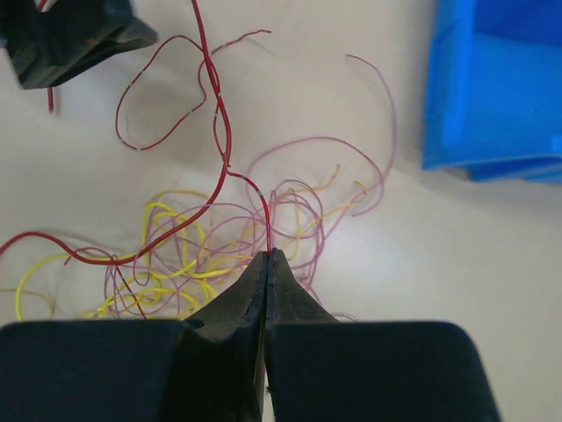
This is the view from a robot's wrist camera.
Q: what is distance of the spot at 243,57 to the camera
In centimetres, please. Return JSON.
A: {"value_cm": 29.0}
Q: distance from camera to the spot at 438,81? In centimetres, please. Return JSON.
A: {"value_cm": 27.5}
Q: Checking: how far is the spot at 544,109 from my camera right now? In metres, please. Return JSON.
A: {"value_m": 0.324}
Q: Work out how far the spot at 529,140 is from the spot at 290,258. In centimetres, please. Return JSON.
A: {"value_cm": 18.7}
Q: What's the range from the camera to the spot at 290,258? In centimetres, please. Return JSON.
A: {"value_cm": 29.2}
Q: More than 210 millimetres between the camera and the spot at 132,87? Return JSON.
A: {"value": true}
